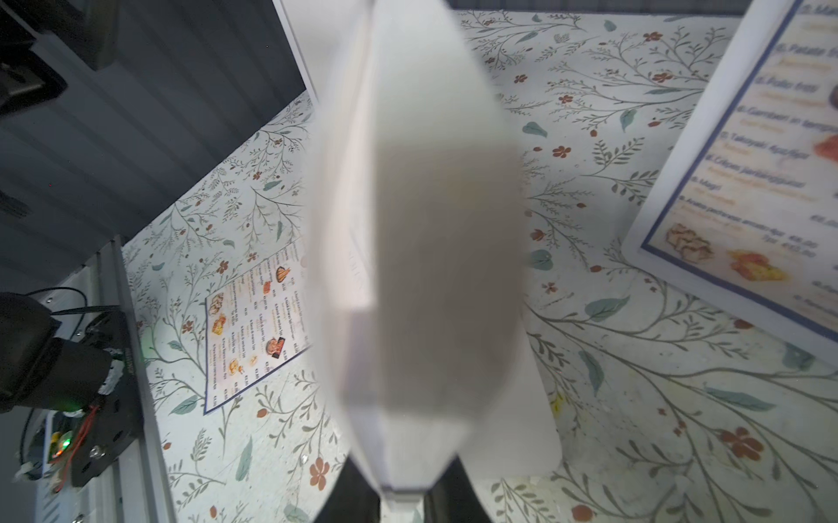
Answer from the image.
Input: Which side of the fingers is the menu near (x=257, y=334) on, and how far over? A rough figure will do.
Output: Should be 6 in left.
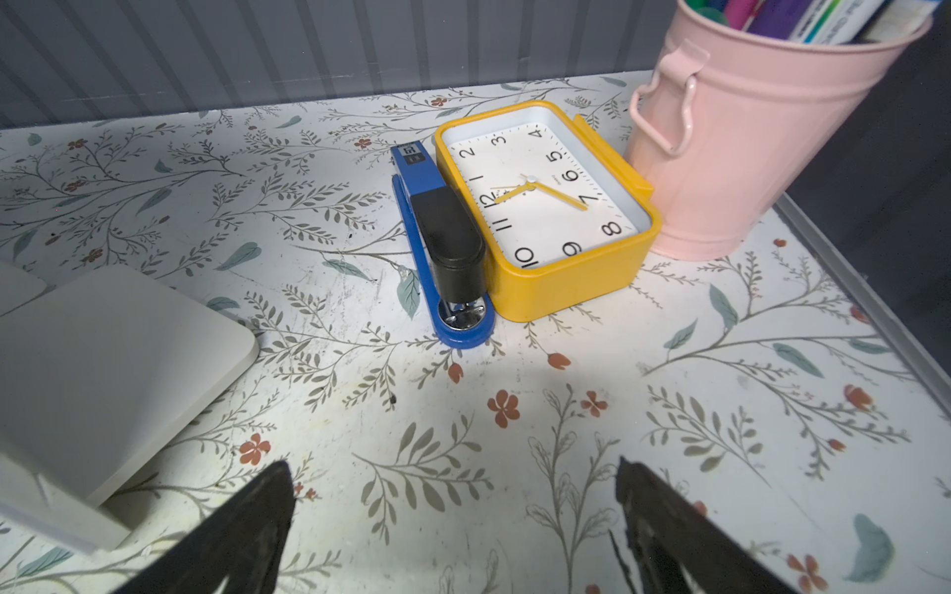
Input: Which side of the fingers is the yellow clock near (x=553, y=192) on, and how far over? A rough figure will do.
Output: Should be 2 in right.
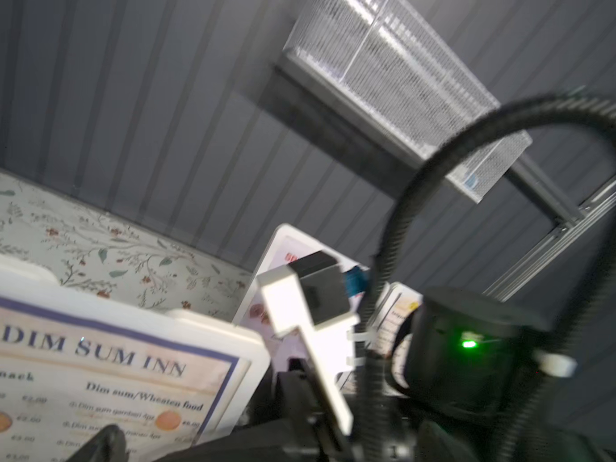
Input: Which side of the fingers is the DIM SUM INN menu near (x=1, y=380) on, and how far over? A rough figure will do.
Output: Should be 5 in left.
